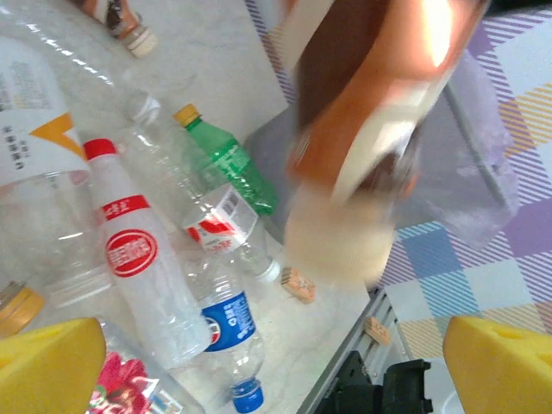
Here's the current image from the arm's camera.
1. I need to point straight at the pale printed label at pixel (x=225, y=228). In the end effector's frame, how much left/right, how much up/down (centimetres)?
The in-plane displacement from the gripper axis to the pale printed label at pixel (x=225, y=228) amounts to 4.6 centimetres to the left and 9.7 centimetres down.
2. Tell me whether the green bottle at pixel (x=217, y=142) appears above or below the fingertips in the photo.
In the photo, the green bottle at pixel (x=217, y=142) is above the fingertips.
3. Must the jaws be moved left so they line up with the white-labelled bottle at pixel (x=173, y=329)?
Yes.
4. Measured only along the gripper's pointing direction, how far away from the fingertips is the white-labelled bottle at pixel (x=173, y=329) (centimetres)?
13.1 centimetres more.
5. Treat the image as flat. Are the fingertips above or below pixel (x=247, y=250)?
The fingertips appear below pixel (x=247, y=250) in the image.
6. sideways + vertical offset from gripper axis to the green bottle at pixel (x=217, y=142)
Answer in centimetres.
To line the gripper up with the green bottle at pixel (x=217, y=142) in its own frame, it should move 6.0 centimetres to the left and 2.9 centimetres down.
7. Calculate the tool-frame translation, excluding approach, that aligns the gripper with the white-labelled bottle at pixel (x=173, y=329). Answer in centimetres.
You'd move 7.8 centimetres to the left and 13.2 centimetres down.
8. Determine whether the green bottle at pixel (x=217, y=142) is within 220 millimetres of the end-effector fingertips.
No.
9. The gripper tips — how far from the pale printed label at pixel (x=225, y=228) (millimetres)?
I'd put it at 256 millimetres.
